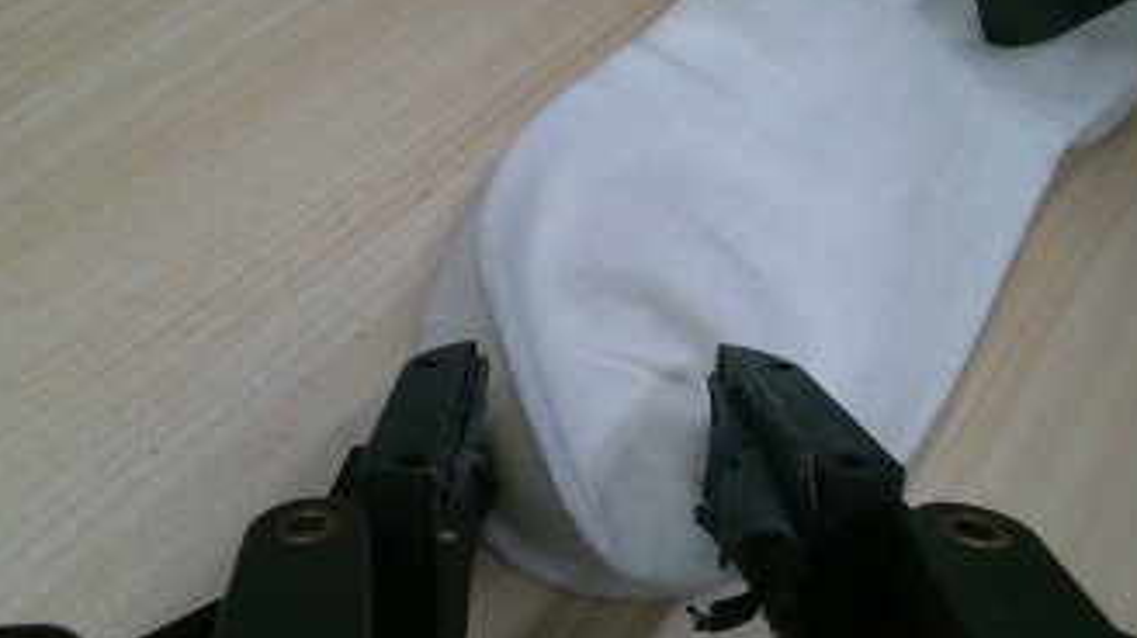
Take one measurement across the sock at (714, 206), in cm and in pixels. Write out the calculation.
Physical size ≈ 8.2 cm
Edges: (552, 103), (961, 363)
Size in the image = √((961 − 552)² + (363 − 103)²) = 485 px
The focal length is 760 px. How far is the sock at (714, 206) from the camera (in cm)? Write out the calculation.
Depth = focal length × physical size ÷ size in the image = 760 × 8.2 ÷ 485 = 12.8 cm
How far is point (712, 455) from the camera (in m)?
0.091
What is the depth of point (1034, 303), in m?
0.144
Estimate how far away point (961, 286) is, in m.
0.130
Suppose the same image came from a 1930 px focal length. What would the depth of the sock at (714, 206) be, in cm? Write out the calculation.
Depth = focal length × physical size ÷ size in the image = 1930 × 8.2 ÷ 485 = 32.6 cm
